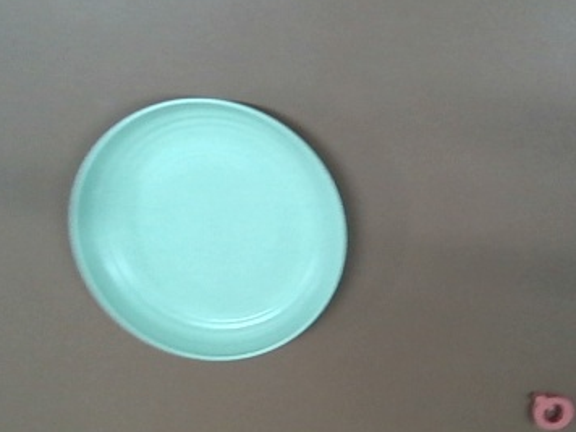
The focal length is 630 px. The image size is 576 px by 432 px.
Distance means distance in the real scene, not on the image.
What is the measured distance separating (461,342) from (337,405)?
0.118m

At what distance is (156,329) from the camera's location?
1.635 feet

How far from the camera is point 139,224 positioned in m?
0.488

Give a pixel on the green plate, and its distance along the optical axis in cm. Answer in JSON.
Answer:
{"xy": [207, 228], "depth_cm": 48.4}

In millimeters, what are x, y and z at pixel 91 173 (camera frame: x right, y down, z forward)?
(-139, -29, 464)

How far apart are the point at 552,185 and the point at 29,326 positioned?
1.409 ft

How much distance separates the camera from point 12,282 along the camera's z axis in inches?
20.43

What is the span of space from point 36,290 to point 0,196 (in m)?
0.079

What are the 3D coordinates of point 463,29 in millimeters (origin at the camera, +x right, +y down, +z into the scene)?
(121, -128, 430)

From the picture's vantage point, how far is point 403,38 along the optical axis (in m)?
0.435

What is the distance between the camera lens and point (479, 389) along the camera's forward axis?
50.6 centimetres

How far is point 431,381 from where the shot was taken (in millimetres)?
508

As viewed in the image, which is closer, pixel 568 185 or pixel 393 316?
pixel 568 185

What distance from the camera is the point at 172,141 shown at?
466 millimetres

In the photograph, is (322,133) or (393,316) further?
(393,316)

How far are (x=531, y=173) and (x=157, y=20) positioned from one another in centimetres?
28.8

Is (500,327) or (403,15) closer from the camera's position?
(403,15)

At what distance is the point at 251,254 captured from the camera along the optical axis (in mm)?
485
